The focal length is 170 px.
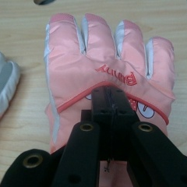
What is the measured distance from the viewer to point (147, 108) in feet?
0.392

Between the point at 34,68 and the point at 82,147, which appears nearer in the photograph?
the point at 82,147

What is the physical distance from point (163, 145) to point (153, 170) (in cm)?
1.1

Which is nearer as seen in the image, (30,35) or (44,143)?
(44,143)

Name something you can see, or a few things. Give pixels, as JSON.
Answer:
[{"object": "pink glove", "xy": [107, 58]}]

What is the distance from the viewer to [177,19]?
26.0cm

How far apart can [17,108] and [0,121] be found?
0.025 meters

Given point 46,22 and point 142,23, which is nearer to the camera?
point 142,23

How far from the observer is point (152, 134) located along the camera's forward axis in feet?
0.222

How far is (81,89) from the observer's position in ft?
0.401

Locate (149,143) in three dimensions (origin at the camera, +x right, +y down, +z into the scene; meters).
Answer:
(0.020, 0.018, 0.062)

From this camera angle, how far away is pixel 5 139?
0.195 metres

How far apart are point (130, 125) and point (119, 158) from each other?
0.056 ft

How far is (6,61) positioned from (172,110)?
225 mm

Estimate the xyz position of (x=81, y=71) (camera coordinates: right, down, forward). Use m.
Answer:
(-0.009, -0.016, 0.124)

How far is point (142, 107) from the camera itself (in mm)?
119

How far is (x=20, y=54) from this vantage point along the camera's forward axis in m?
0.258

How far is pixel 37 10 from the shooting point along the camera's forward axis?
1.013 ft
